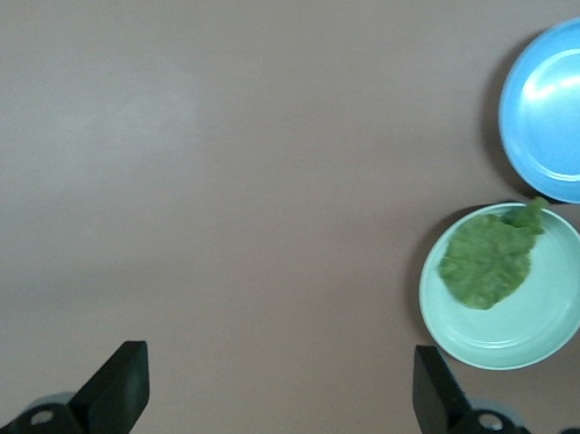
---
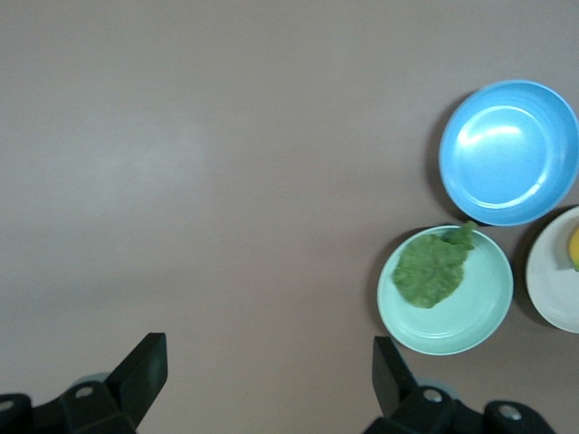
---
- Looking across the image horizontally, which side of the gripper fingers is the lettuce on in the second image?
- right
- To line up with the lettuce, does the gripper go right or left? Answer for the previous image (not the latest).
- right
